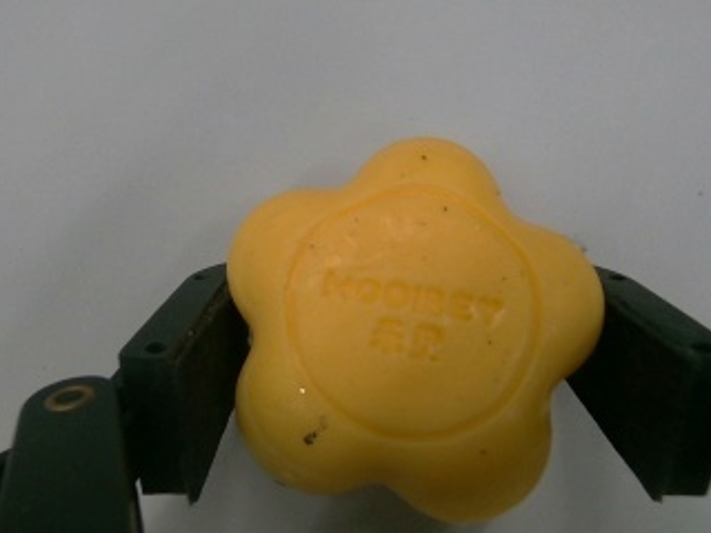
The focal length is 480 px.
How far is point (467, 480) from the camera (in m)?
0.070
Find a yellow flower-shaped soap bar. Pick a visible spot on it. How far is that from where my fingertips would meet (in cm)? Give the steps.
Where the fingertips would meet: pixel (392, 298), depth ≈ 11.4 cm
Yellow flower-shaped soap bar: pixel (421, 303), depth ≈ 7.3 cm
Forward = object depth - fingertip depth = 7.3 - 11.4 = -4.1 cm
Right of the fingertips ≈ 0.1 cm
Down from the fingertips ≈ -0.2 cm
Distance = √(forward² + right² + down²) = √((-4.1)² + 0.1² + (-0.2)²) = 4.1 cm
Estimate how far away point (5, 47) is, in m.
0.128
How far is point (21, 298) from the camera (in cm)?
11.1
